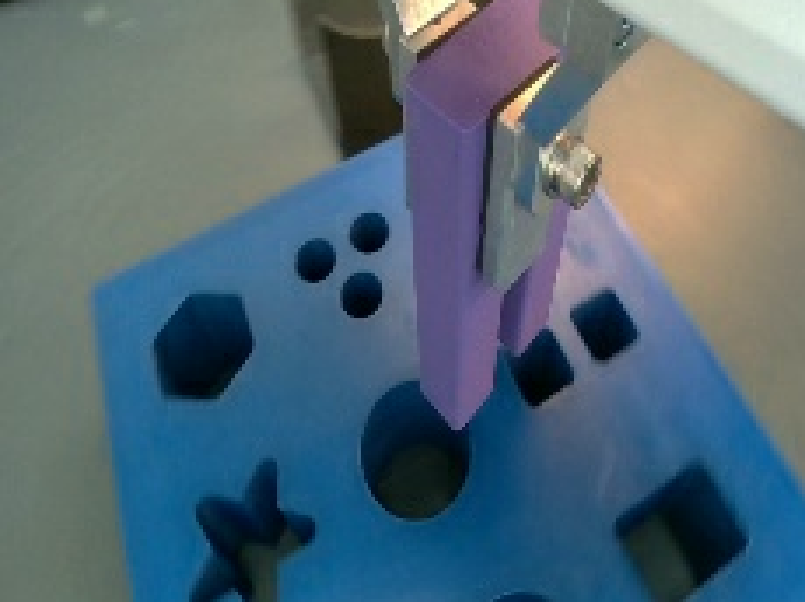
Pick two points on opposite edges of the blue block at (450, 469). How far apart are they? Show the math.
Physical size ≈ 24.1 cm
Opposite edges: (125, 515), (756, 427)
Size in pixels = √((756 − 125)² + (515 − 427)²) = 637 px
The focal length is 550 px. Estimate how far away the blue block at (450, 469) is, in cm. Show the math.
Depth = focal length × physical size ÷ size in pixels = 550 × 24.1 ÷ 637 = 20.8 cm
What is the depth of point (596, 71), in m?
0.10
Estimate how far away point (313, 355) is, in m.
0.23
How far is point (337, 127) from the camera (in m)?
0.35
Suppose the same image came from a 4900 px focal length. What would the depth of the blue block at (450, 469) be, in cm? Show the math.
Depth = focal length × physical size ÷ size in pixels = 4900 × 24.1 ÷ 637 = 185.4 cm
